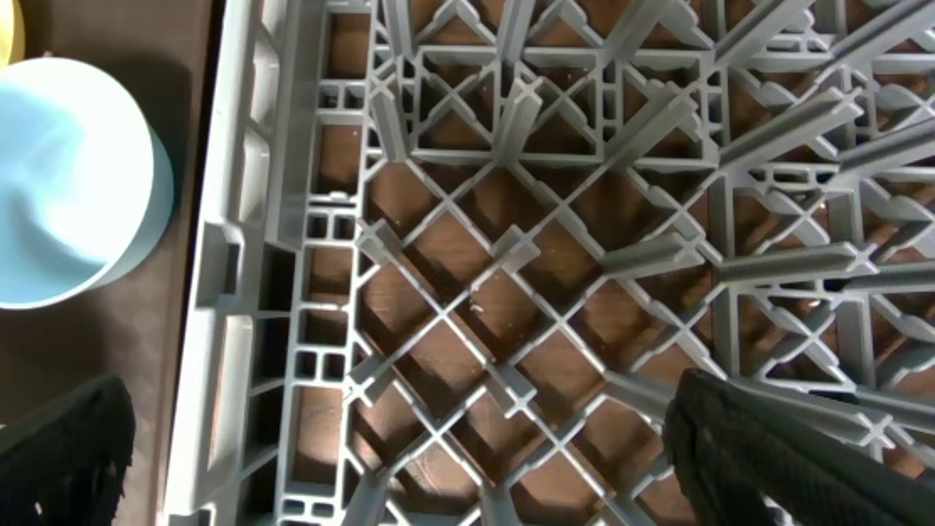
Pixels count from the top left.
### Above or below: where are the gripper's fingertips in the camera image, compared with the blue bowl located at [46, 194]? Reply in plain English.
The gripper's fingertips appear below the blue bowl located at [46, 194] in the camera image.

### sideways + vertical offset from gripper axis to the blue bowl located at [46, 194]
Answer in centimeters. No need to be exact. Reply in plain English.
To line the gripper up with the blue bowl located at [46, 194] in its own frame, it should move 19 centimetres to the left and 4 centimetres down.

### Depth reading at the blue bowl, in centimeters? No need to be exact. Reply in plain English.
The distance between the lens and the blue bowl is 30 centimetres.

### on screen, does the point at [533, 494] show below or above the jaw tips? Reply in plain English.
In the picture, the point at [533, 494] is below the jaw tips.

